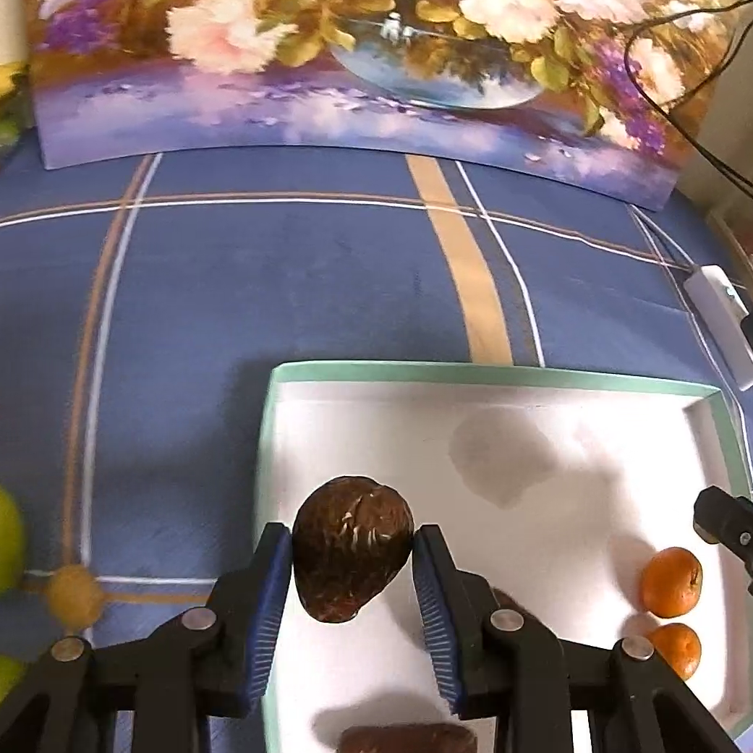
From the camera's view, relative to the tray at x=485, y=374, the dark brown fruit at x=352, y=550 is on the left.
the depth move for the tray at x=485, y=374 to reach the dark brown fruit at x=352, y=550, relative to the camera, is closer
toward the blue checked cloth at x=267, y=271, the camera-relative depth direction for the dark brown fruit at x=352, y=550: farther
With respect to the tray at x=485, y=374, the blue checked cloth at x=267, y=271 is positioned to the left in the frame.
